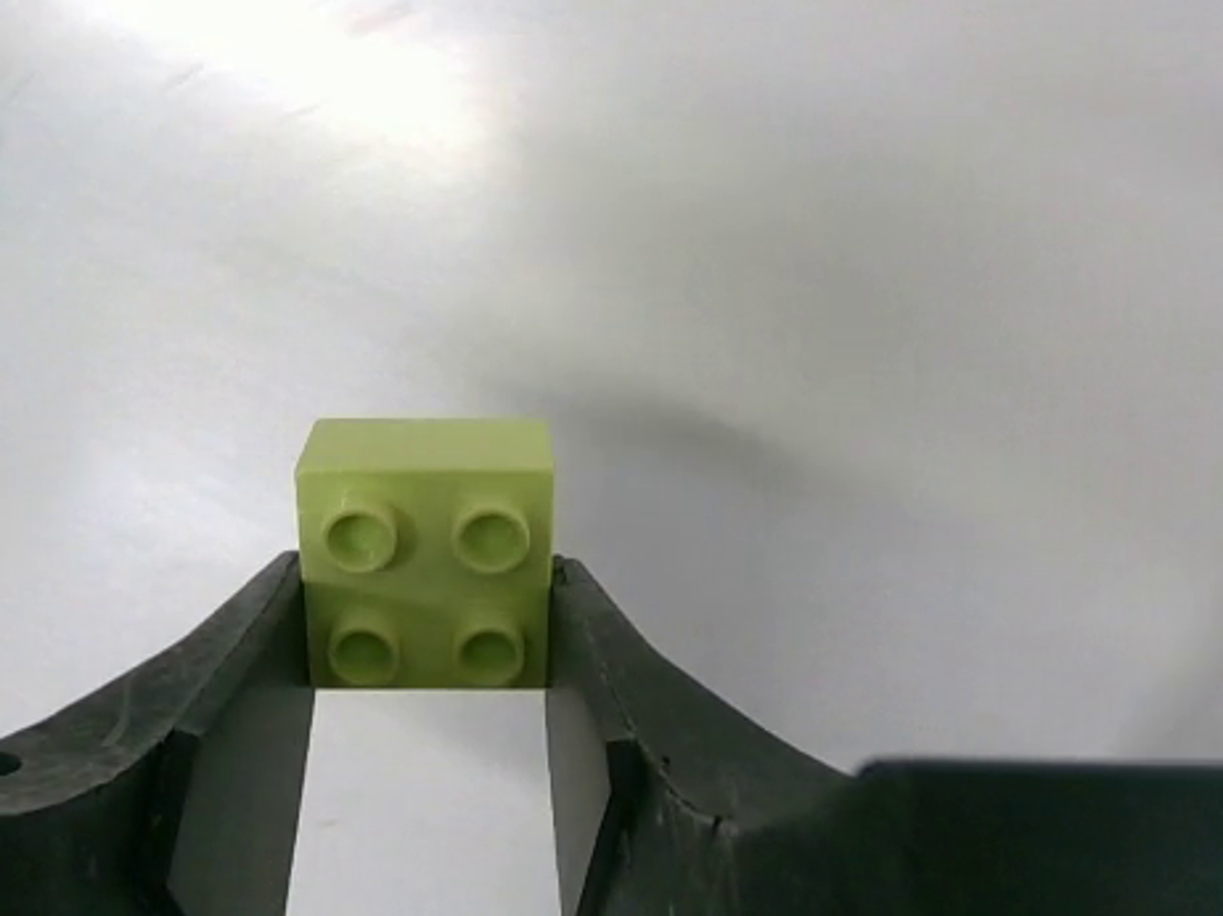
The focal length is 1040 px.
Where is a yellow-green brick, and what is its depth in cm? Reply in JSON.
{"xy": [427, 514], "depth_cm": 12.7}
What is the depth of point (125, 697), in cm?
9.3
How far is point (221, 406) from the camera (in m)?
0.221
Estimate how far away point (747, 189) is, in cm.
20.1
